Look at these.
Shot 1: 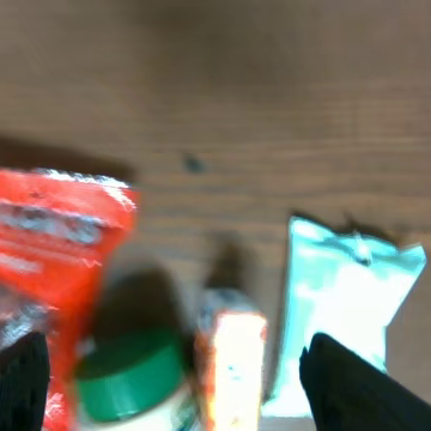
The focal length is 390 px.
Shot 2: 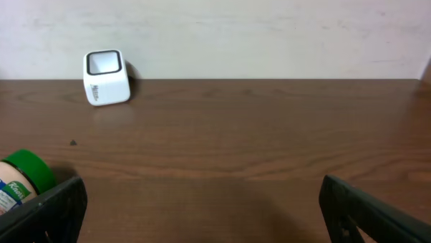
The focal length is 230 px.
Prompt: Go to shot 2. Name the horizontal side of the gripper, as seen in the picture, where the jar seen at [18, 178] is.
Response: Left.

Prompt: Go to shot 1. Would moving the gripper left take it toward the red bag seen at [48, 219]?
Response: Yes.

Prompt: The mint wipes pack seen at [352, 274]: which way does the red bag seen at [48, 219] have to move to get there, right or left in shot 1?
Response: Right.

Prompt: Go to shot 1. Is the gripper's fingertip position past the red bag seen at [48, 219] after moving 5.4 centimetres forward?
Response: No.

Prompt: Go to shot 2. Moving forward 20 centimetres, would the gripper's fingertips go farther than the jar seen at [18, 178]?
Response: Yes.

